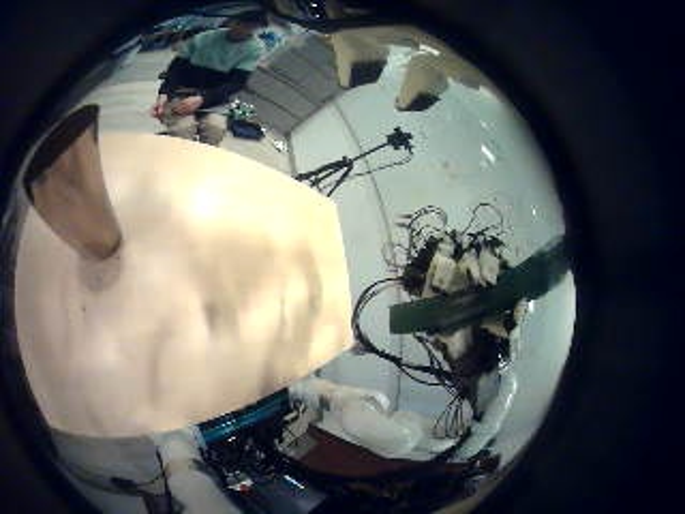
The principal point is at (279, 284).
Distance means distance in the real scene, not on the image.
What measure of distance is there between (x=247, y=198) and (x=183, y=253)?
0.858 feet

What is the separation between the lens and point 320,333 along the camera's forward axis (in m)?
0.59

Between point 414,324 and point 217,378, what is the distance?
0.40 m

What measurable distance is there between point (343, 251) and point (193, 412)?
0.89 meters

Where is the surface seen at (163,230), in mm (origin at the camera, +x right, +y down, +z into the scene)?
(-263, -122, 292)

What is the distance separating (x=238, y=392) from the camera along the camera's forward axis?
14.10 inches

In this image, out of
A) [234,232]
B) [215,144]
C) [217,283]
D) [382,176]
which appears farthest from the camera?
[215,144]

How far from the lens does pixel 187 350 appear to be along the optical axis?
0.988ft

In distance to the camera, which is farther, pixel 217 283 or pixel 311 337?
pixel 311 337

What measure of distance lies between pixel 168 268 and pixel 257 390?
1.270 ft

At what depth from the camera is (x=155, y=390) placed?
23.6 centimetres

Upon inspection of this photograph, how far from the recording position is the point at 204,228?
0.36 m

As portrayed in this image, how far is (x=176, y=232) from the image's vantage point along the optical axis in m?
0.31

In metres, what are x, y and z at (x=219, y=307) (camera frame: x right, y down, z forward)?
(-0.150, 0.053, 0.363)

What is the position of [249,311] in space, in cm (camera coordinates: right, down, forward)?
(-8.8, 7.0, 41.4)

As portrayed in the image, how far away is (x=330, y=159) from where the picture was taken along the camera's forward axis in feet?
4.31

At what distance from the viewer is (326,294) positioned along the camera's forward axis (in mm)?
652

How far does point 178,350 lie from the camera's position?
289 mm

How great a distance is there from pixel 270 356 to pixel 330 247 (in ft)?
1.79

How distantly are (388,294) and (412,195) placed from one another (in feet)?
2.39

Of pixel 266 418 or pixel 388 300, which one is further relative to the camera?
pixel 388 300

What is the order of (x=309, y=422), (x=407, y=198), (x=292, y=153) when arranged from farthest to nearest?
(x=292, y=153)
(x=309, y=422)
(x=407, y=198)

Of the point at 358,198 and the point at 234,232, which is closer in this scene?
the point at 234,232
